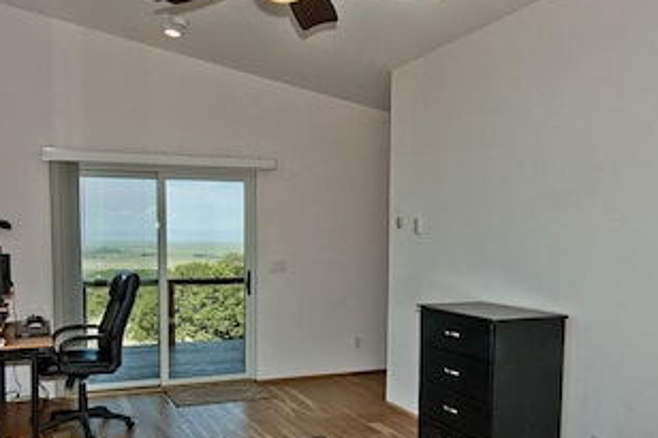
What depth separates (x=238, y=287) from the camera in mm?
5612

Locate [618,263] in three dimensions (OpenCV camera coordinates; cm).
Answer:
(144, 24, 318)

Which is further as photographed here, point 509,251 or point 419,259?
point 419,259

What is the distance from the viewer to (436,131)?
451cm

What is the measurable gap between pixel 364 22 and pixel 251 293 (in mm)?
2665

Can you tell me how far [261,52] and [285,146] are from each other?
1021 millimetres

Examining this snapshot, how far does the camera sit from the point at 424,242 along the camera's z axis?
4.60m

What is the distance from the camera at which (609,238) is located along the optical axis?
10.6 feet

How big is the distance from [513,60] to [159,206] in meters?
3.12

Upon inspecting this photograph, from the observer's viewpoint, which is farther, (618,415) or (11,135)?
(11,135)

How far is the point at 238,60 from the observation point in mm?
5335

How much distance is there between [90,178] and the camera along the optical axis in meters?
5.11

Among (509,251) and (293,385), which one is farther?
(293,385)

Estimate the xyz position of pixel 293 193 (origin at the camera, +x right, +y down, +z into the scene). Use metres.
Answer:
(-0.36, -0.23, 5.81)

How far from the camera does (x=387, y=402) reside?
4956 mm

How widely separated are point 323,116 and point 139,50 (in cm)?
179

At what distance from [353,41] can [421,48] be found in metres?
0.49

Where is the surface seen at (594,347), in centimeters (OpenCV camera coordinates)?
(139, 69, 327)

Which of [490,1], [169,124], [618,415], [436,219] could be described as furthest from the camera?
[169,124]

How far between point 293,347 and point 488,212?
101 inches

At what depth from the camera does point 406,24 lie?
4.07m

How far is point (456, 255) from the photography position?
4.28m

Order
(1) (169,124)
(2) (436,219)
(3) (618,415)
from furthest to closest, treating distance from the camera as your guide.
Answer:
(1) (169,124)
(2) (436,219)
(3) (618,415)
